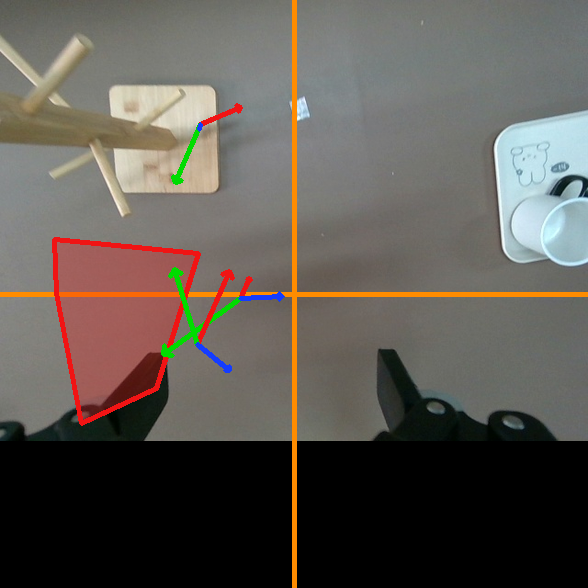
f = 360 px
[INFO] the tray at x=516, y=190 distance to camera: 56 centimetres.
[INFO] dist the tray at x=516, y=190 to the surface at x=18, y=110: 62 centimetres.
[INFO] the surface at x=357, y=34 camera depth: 52 centimetres.
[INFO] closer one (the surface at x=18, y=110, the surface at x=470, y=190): The surface at x=18, y=110.
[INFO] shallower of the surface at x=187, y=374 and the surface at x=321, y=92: The surface at x=321, y=92.
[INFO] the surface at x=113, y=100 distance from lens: 53 centimetres.
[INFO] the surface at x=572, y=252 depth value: 52 centimetres.
